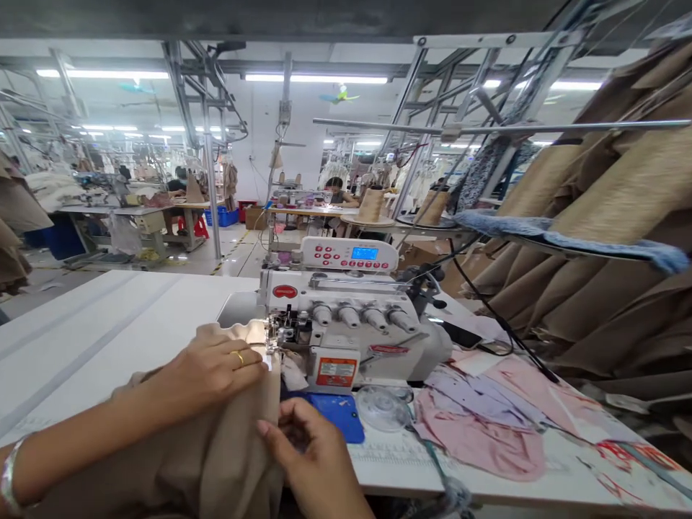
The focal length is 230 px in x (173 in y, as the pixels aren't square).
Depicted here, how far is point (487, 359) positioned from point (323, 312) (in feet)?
1.274

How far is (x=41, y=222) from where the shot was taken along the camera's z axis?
1.704ft

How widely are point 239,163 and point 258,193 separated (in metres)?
0.842

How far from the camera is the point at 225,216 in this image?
155.17 inches

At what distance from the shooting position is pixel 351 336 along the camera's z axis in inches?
13.45

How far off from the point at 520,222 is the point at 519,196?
9.6 centimetres

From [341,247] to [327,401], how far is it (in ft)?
1.006

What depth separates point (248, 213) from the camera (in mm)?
4009

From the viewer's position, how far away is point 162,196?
168.0 centimetres

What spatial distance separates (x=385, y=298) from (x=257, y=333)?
0.196 meters

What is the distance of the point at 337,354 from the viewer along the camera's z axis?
12.91 inches

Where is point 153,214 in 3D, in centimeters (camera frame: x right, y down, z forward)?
(-172.8, -55.3, 164.6)

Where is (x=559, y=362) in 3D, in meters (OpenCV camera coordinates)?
(0.458, 0.311, 0.682)

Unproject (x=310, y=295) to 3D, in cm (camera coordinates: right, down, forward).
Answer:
(-5.0, 6.7, 31.2)

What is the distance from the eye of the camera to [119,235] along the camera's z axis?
58.66 inches

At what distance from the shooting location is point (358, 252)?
382 millimetres

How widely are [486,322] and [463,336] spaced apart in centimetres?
42.0

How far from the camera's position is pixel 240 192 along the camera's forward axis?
410.7 centimetres
